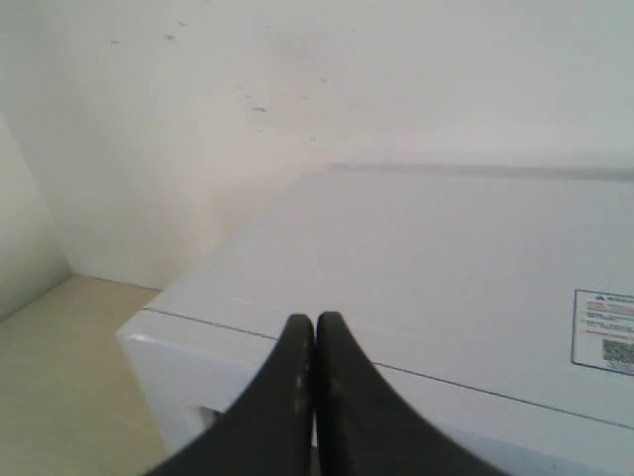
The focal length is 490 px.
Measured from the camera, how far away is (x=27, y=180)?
33.44 inches

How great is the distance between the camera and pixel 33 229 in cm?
86.9

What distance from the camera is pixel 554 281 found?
319mm

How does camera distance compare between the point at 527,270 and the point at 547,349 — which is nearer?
the point at 547,349

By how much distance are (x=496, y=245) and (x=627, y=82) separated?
7.45 inches

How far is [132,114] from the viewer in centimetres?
68.5

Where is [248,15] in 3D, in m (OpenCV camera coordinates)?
(-0.073, -0.220, 0.535)

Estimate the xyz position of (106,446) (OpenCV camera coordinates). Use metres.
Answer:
(-0.248, 0.272, 0.585)

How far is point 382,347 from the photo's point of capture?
11.36 inches

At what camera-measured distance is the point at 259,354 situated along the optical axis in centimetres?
30.2

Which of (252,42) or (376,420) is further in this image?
(252,42)

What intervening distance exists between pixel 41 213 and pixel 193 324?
68.1 cm

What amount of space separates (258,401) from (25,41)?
2.630 feet

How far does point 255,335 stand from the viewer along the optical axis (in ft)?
1.039

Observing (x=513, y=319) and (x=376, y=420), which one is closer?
(x=376, y=420)

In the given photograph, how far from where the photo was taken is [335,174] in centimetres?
58.0

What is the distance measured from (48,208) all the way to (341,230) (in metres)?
0.672

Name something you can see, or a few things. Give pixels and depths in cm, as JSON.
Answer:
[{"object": "sticker", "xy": [604, 332], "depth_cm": 27.0}]
